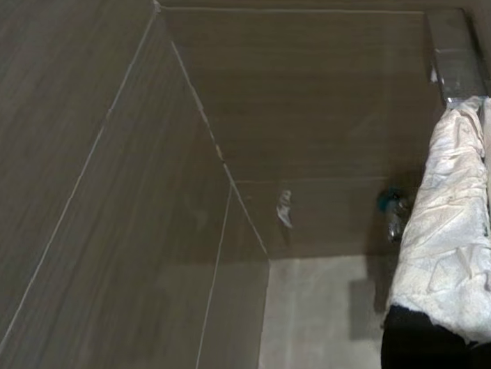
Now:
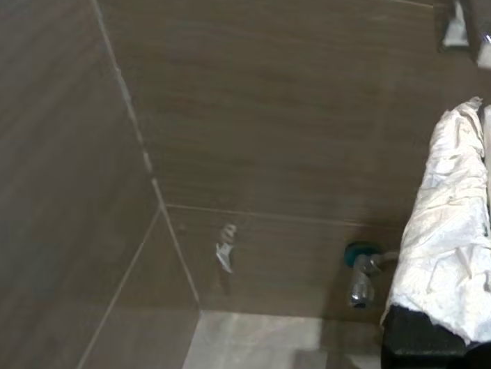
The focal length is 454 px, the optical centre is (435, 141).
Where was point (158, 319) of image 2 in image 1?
[243, 268]
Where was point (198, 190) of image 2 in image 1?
[259, 168]
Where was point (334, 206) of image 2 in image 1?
[363, 166]
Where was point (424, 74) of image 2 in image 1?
[418, 59]
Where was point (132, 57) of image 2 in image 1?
[202, 79]
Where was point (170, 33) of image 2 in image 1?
[228, 59]
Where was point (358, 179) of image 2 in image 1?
[379, 143]
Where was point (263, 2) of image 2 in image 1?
[292, 27]
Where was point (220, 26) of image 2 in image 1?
[263, 48]
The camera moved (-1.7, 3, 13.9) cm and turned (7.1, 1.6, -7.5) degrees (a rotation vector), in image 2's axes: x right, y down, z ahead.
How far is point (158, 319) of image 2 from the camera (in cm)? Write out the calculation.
In image 1: (243, 268)
Lens distortion: too large to triangulate
Depth by eye ~ 57.2 cm
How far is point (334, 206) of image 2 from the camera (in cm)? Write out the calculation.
In image 1: (363, 166)
Lens distortion: small
Without the rotation = (363, 166) rotated by (-7.1, -1.6, 7.5) degrees = (342, 213)
Parallax in x = 342 - 334 = 8 px, too small to triangulate
Depth by eye ~ 54.8 cm
